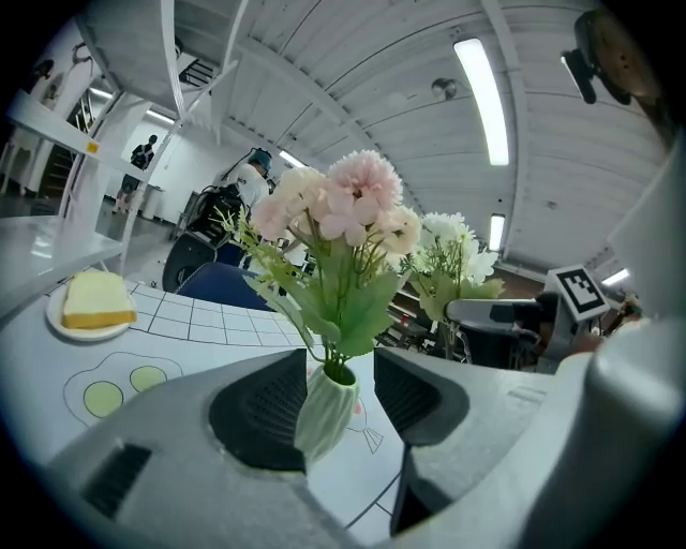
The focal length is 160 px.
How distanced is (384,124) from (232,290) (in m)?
2.479

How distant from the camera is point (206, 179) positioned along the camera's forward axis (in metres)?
2.827

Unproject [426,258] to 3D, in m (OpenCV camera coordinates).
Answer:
(0.135, -0.019, 0.247)

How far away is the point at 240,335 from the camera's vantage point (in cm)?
28.8

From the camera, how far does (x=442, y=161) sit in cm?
182.4

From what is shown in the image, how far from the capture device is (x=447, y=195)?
2462 mm

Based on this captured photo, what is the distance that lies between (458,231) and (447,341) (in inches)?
6.50

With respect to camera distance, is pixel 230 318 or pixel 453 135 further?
pixel 453 135

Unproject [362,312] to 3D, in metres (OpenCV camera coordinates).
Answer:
(0.015, 0.032, 0.120)

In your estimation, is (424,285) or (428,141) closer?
(424,285)

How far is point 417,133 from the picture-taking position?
1578 millimetres

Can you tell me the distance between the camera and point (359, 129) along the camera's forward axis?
182.9 centimetres

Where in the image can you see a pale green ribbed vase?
(325,414)

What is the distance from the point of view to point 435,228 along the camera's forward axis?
227 mm

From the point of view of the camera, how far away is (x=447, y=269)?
221mm

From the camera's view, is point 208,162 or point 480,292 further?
point 208,162

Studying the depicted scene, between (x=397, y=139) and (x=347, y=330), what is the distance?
8.656 feet

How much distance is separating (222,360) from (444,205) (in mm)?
3664
